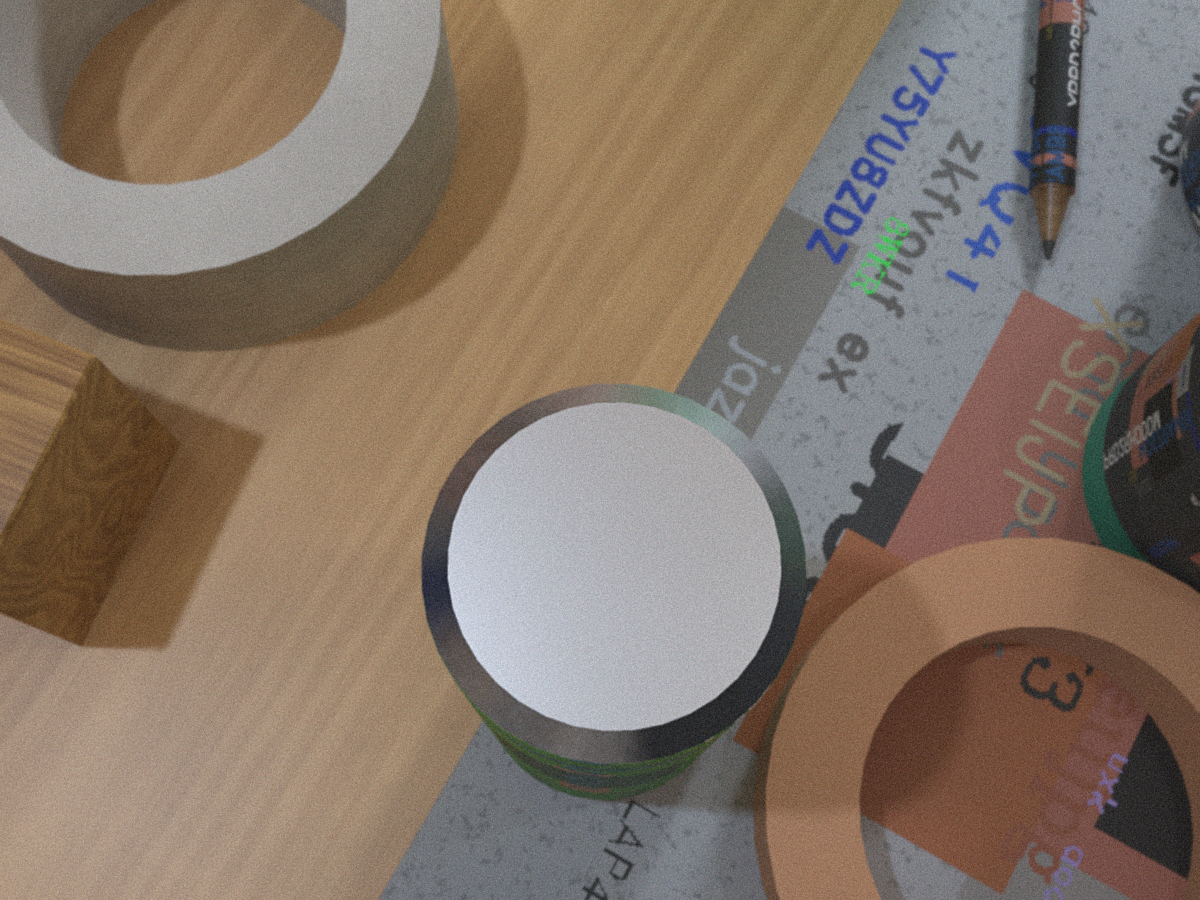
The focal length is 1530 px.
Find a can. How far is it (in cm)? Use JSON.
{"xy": [612, 584], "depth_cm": 20.5}
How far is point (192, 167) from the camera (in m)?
0.366
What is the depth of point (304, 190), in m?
0.313
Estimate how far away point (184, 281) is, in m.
0.312
